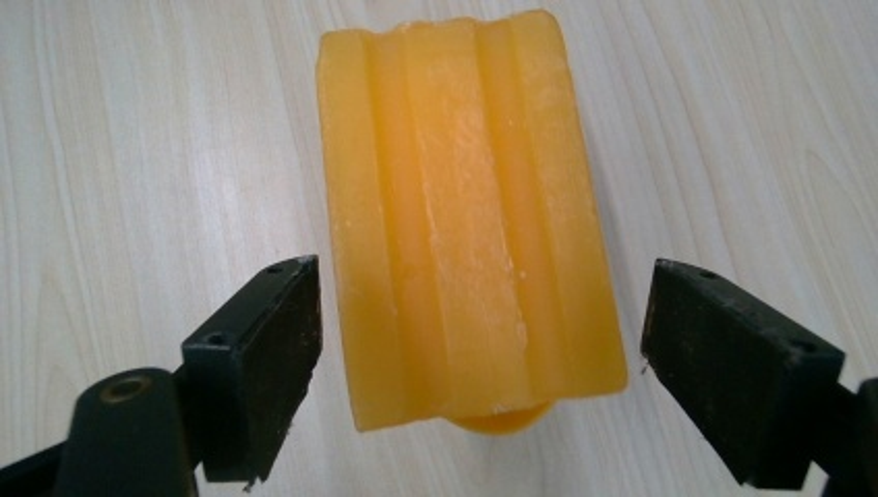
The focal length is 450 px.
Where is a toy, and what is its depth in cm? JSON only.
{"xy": [466, 208], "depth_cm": 11.5}
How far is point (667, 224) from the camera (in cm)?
20.0
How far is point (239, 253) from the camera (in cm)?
19.9
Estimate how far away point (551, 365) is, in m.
0.110
